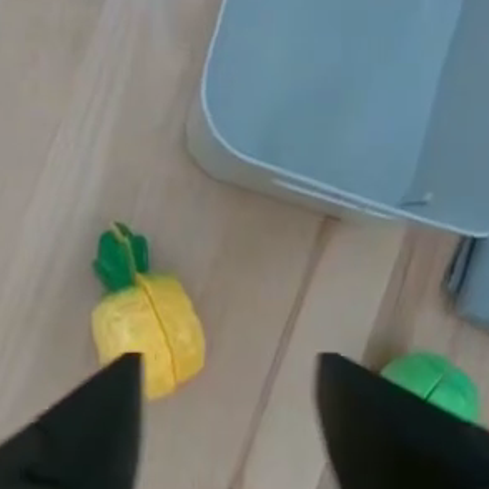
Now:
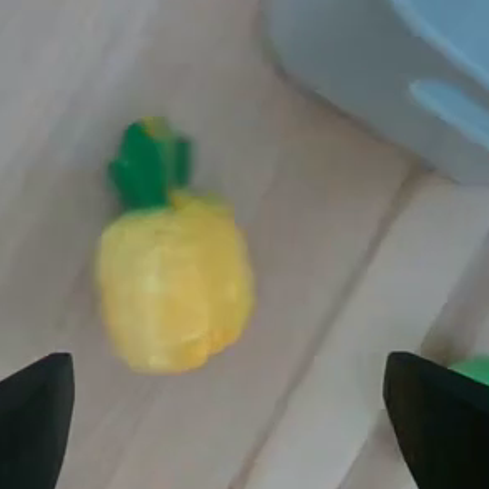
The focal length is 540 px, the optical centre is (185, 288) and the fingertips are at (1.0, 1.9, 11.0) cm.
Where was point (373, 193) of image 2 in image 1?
[296, 243]
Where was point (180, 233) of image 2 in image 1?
[143, 302]
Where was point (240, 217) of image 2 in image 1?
[190, 281]
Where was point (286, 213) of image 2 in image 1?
[232, 271]
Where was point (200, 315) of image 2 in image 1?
[163, 356]
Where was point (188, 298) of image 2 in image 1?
[154, 345]
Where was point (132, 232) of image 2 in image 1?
[110, 307]
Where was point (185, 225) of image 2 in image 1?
[146, 296]
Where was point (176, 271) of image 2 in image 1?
[143, 328]
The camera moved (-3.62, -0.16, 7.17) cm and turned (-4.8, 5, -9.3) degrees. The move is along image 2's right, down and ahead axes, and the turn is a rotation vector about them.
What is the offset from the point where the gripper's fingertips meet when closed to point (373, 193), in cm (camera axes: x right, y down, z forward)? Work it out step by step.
Same point in image 1: (296, 243)
Lens distortion: small
Corrected for the turn = (296, 243) rotated by (4.8, -5, 9.3) degrees = (258, 213)
Shift in x = 258 - 373 = -115 px
Pixels from centre = 258 - 185 = 73 px
Depth = (focal length * move right - pixels from centre * move ahead) / shift = (540 * (-3.62) - 73 * 7.17) / (-115) = (-1954.8 - 523.41) / (-115) = -2478.21 / (-115) = 21.5 cm
Right of the camera = (x - centre x) * depth / focal length = (373 - 185) * 21.5 / 540 = 7.5 cm
Down from the camera = (y - centre y) * depth / focal length = (193 - 288) * 21.5 / 540 = -3.8 cm
Offset = (right, down, depth) - fingertips = (7.5, -3.8, 21.5) - (1.0, 1.9, 11.0) = (6.5, -5.7, 10.5) cm
If I closed now, would that point be between the fingertips? no
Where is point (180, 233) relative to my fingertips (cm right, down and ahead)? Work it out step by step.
Same point in image 1: (143, 302)
Lens distortion: small
Corrected for the turn = (143, 302) rotated by (4.8, -5, 9.3) degrees = (97, 246)
Shift in x = 97 - 180 = -83 px
Pixels from centre = 97 - 185 = -88 px
Depth = (focal length * move right - pixels from centre * move ahead) / shift = (540 * (-3.62) - (-88) * 7.17) / (-83) = (-1954.8 - (-630.96)) / (-83) = -1323.84 / (-83) = 15.9 cm
Right of the camera = (x - centre x) * depth / focal length = (180 - 185) * 15.9 / 540 = -0.1 cm
Down from the camera = (y - centre y) * depth / focal length = (233 - 288) * 15.9 / 540 = -1.6 cm
Offset = (right, down, depth) - fingertips = (-0.1, -1.6, 15.9) - (1.0, 1.9, 11.0) = (-1.1, -3.5, 4.9) cm
If I closed now, would that point be between the fingertips? no
